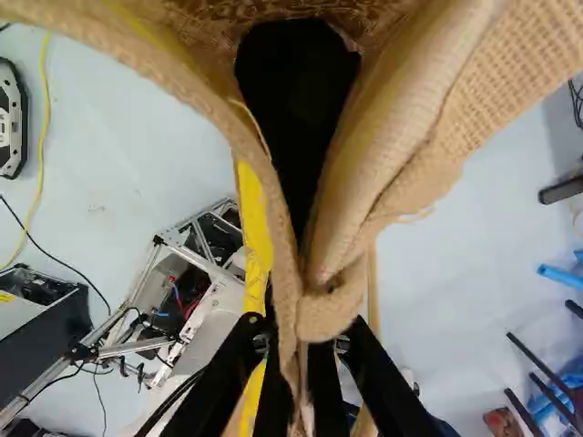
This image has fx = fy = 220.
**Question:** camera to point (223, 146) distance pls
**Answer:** 0.976 m.

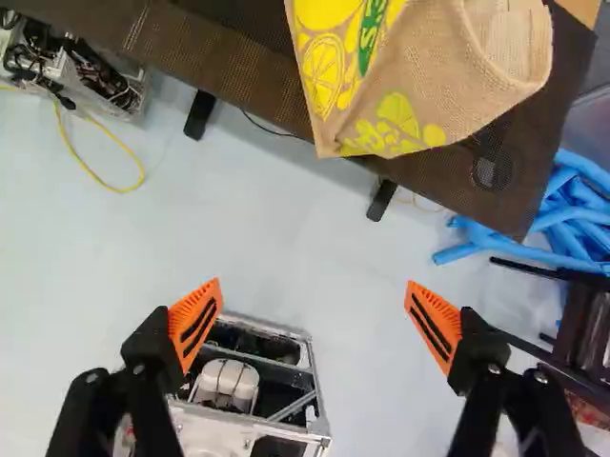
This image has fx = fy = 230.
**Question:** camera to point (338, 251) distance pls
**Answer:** 1.097 m.

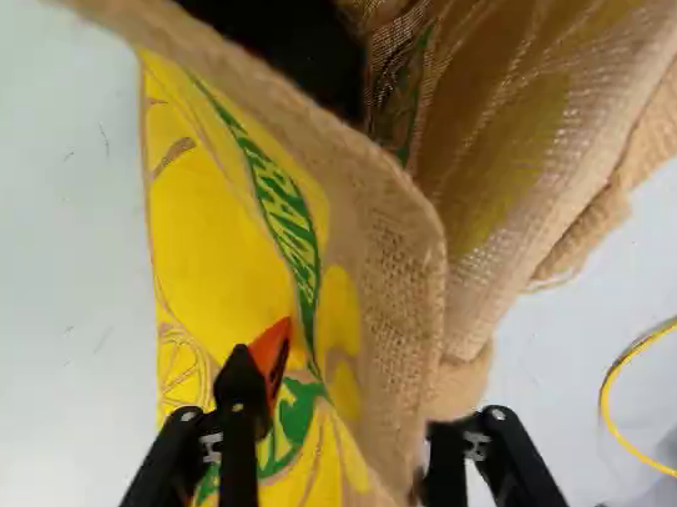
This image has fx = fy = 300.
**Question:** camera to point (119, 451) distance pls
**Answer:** 0.342 m.

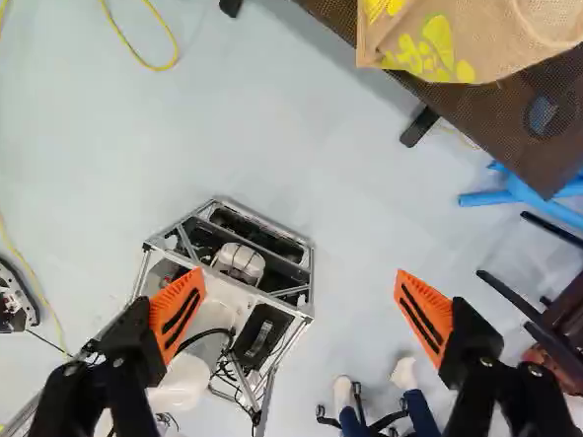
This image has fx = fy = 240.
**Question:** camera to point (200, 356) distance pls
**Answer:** 0.553 m.

